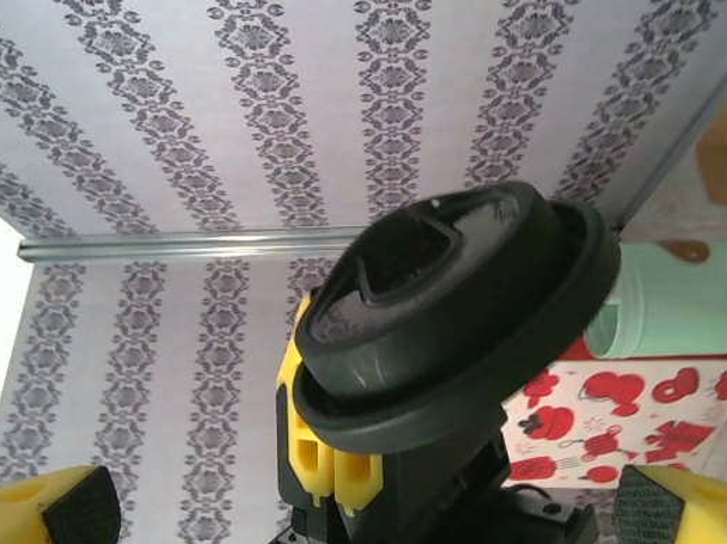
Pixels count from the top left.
How far is the spot at pixel (522, 208) beyond the spot at pixel (110, 503) as seen from the camera?
(A) 9 mm
(B) 16 mm
(C) 29 mm
(C)
Looking at this photo, what's the depth of the spot at pixel (682, 350)?
(A) 899 mm
(B) 482 mm
(C) 258 mm
(D) 139 mm
(B)
The spot at pixel (700, 499) and the spot at pixel (435, 78): which is further from the camera?
(A) the spot at pixel (435, 78)
(B) the spot at pixel (700, 499)
(A)
Report the depth value at the spot at pixel (648, 529).
(A) 83 mm
(B) 120 mm
(A)
Find out if the spot at pixel (262, 187) is farther than 1000 mm from the camera
(A) Yes
(B) No
(B)
